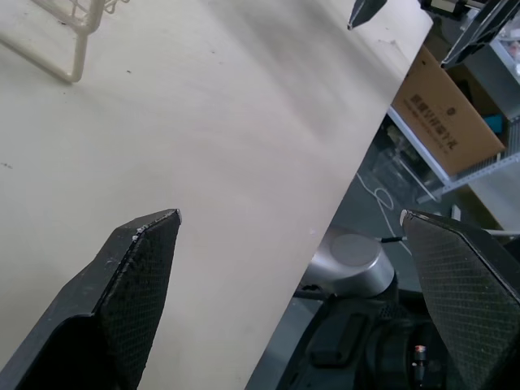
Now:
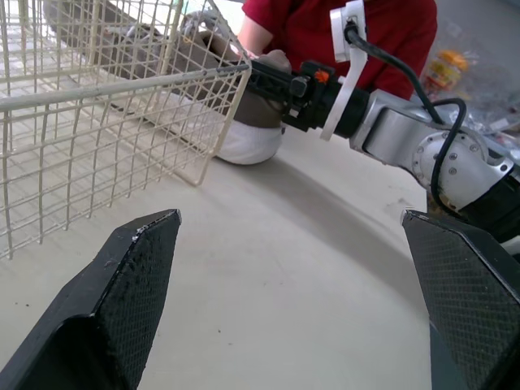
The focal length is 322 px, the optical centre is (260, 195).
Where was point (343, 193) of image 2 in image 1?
[340, 11]
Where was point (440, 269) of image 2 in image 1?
on the gripper
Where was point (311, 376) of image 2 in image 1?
[277, 101]
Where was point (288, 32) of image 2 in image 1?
out of view
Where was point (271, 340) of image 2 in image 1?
[251, 69]
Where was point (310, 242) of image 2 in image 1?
[299, 29]
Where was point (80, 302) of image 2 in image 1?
on the gripper
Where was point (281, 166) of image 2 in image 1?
out of view
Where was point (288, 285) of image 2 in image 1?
[273, 46]
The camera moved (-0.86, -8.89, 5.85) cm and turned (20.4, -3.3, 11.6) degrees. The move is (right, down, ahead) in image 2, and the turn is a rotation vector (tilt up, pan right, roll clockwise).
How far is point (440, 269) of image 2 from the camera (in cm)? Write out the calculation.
Same point in image 1: it moves with the camera, so can't triangulate
Estimated depth ~ 8.0 cm
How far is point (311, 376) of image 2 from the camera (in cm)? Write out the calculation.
Same point in image 1: (277, 101)
Lens distortion: small
With the camera's turn undone = (277, 101) rotated by (-20.4, 3.3, -11.6) degrees = (288, 214)
Parallax in y = 214 - 376 = -162 px
Pixels from centre = 214 - 195 = 19 px
Depth = (focal length * move down - pixels from centre * move ahead) / parallax = (322 * (-8.89) - 19 * 5.85) / (-162) = (-2862.58 - 111.15) / (-162) = -2973.73 / (-162) = 18.4 cm
